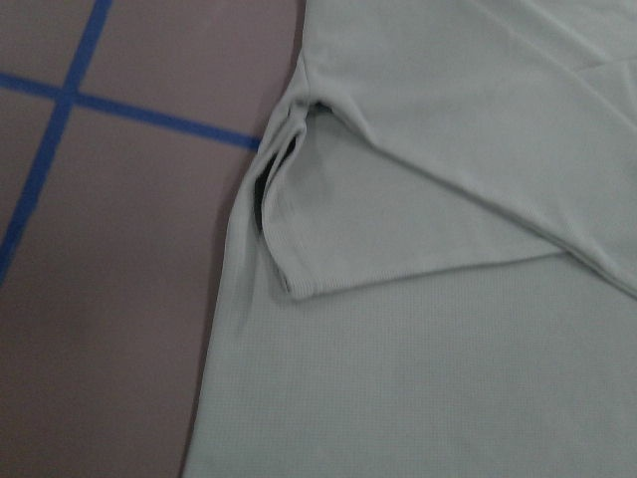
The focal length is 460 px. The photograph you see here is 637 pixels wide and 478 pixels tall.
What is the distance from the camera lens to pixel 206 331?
264mm

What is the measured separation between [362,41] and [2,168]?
248 millimetres

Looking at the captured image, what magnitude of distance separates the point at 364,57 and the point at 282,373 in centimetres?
22.8

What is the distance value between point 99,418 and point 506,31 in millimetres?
404

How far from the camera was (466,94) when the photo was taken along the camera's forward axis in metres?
0.35

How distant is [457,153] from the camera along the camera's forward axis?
0.34m

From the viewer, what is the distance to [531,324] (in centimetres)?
32.1

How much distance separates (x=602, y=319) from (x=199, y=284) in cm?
28.7

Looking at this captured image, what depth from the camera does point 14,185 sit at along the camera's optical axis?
25.5 cm

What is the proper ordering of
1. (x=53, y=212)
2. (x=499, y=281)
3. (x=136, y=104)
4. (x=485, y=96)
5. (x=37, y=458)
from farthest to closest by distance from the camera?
(x=485, y=96), (x=499, y=281), (x=136, y=104), (x=53, y=212), (x=37, y=458)

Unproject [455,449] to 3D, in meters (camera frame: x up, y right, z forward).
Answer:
(-0.128, 0.084, 0.285)

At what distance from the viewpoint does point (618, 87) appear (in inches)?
15.85

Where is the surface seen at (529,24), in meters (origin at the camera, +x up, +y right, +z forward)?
(0.185, 0.179, 0.393)

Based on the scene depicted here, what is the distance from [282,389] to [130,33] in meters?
0.24

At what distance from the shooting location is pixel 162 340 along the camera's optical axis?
0.26m

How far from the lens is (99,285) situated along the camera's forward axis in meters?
0.26

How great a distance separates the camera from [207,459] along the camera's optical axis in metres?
0.25

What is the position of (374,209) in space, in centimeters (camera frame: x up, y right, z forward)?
(2.2, 3.7, 31.0)

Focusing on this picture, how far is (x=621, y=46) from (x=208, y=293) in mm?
427

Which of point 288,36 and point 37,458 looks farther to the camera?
point 288,36

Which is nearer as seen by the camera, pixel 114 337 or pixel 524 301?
pixel 114 337

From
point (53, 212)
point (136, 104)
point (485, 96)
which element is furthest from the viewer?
point (485, 96)

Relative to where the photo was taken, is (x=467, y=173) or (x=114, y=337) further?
(x=467, y=173)
